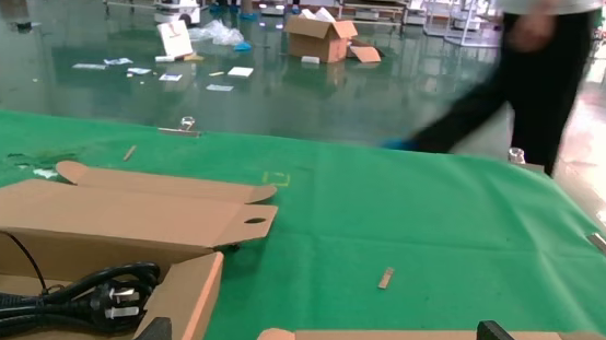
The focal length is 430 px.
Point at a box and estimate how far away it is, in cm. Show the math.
Position in the image: (319, 39)
Edge pixels: (289, 37), (347, 42)
Apparent span = sqrt((347 - 289)^2 + (42 - 37)^2) = 58 px
True span: about 56.9 cm
Depth = focal length * true span / apparent span = 430 * 56.9 / 58 = 421.8 cm
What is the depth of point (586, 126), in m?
3.124
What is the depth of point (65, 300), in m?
0.352
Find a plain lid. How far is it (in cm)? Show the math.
Position in the image: (83, 176)
Edge pixels: (57, 171), (269, 197)
Apparent span = sqrt((269 - 57)^2 + (197 - 171)^2) = 214 px
True span: about 29.0 cm
Depth = focal length * true span / apparent span = 430 * 29.0 / 214 = 58.3 cm
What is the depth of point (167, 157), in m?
0.663
